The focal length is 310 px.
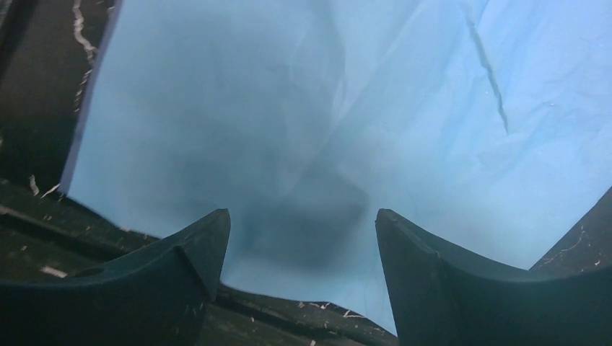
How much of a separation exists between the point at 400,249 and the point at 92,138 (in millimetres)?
150

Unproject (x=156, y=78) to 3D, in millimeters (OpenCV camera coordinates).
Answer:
(-69, -45, 142)

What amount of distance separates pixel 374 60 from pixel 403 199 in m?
0.077

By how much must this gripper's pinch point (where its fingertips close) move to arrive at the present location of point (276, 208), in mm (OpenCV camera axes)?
(-9, 0, 23)

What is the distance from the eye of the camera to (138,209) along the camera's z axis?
16.5cm

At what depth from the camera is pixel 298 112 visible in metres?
0.153

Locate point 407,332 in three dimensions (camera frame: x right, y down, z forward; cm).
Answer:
(3.4, 5.3, 10.4)

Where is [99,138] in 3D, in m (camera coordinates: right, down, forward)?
(-0.101, -0.018, 0.151)

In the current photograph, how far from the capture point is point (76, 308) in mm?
50

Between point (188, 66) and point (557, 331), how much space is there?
0.493 ft

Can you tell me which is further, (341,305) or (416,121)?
(341,305)

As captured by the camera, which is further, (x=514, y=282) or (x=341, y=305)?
(x=341, y=305)

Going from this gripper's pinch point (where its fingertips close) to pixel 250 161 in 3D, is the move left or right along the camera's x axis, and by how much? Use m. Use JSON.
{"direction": "left", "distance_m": 0.021}

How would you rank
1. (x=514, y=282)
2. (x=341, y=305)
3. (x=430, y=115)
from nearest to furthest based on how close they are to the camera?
(x=514, y=282) < (x=430, y=115) < (x=341, y=305)

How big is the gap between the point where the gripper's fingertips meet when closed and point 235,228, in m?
0.041

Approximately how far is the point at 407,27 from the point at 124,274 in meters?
0.145

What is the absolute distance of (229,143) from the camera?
15.6cm

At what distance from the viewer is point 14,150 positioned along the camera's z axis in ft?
0.505

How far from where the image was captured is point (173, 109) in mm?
148

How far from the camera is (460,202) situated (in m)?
0.179

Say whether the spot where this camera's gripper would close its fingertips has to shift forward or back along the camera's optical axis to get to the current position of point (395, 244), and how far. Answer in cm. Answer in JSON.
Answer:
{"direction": "back", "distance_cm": 3.4}

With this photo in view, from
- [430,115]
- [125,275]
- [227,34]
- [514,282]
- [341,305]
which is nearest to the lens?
[514,282]

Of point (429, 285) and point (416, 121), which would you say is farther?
point (416, 121)

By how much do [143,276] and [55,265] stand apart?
0.163m

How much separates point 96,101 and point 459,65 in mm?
173

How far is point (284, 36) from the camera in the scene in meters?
0.139

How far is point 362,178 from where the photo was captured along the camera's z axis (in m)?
0.169
